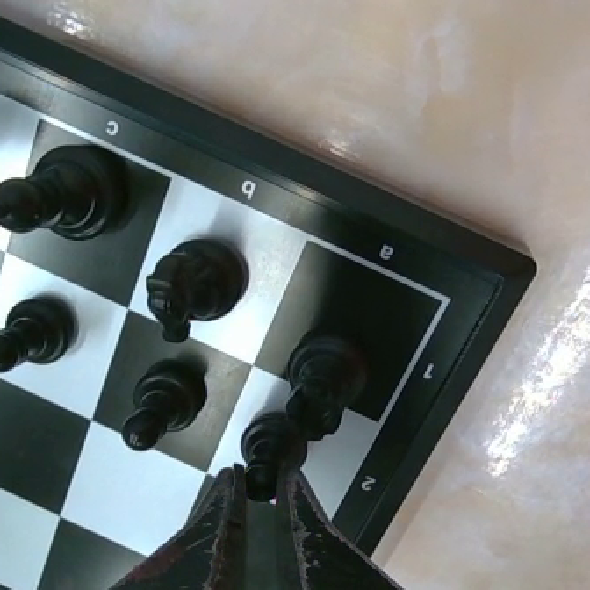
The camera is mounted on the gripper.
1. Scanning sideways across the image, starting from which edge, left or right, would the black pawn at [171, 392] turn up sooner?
left
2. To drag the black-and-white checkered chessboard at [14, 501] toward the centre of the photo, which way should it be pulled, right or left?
right
